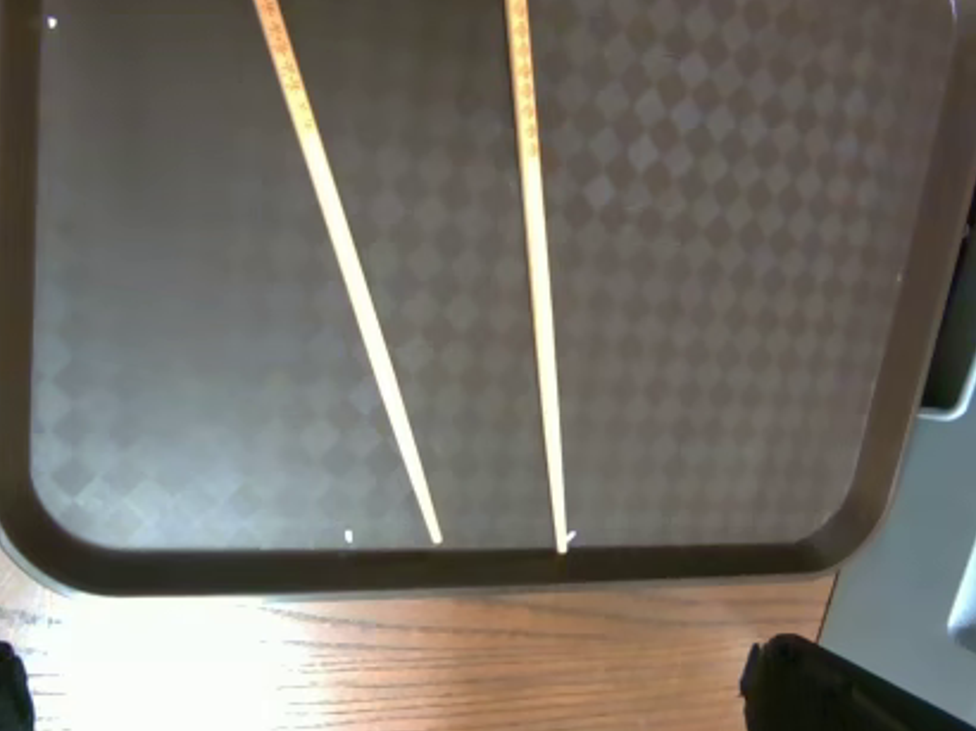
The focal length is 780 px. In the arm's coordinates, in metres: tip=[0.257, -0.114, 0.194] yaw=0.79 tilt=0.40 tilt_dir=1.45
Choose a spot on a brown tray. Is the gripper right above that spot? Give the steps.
Brown tray: pixel (765, 105)
Going straight down, the gripper lands at: (204, 384)
Offset right in the picture ≈ 0.239 m
Offset up in the picture ≈ 0.111 m
Picture right, in the arm's axes = (cos(yaw), sin(yaw)) = (cos(0.79), sin(0.79)) = (0.704, 0.710)
Picture up, in the arm's axes = (-sin(yaw), cos(yaw)) = (-0.710, 0.704)
Move = offset right · picture right + offset up · picture up = 0.239 · (0.704, 0.710) + 0.111 · (-0.710, 0.704) = (0.089, 0.248) m
Target = tip + move = (0.257, -0.114) + (0.089, 0.248) = (0.346, 0.134) m
Distance to move = √(0.089² + 0.248²) = 0.263 m
Lined up (within 0.02 m)? 0.263 ≥ 0.02, so no
